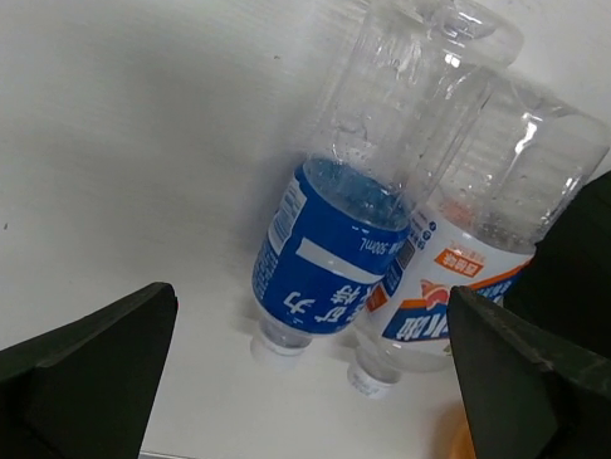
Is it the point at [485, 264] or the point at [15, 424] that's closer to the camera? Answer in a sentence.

Depth-wise, of the point at [485, 264] and the point at [15, 424], the nearer is the point at [15, 424].

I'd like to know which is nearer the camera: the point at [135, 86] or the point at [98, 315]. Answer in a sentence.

Out of the point at [135, 86] and the point at [98, 315], closest to the camera is the point at [98, 315].

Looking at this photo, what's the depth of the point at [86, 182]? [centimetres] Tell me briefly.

The point at [86, 182] is at a depth of 25.5 centimeters.

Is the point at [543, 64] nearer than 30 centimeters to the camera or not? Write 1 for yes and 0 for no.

1

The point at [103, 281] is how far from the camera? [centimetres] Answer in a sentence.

Looking through the camera, the point at [103, 281] is about 28.5 centimeters away.

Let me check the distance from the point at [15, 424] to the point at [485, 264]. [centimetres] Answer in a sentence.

The actual distance between the point at [15, 424] and the point at [485, 264] is close to 20.4 centimeters.

